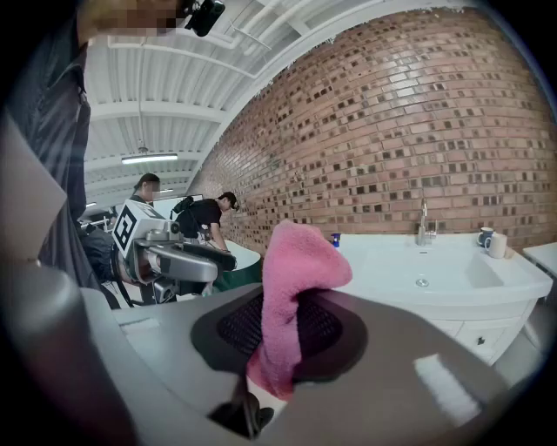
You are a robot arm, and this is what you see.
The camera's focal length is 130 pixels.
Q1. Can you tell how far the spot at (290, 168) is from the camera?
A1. ~1119mm

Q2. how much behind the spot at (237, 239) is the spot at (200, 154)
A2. ~1249mm

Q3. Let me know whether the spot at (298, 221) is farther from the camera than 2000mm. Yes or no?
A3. no

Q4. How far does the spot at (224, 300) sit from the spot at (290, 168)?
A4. ~1170mm

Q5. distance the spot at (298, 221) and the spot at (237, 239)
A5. ~1379mm

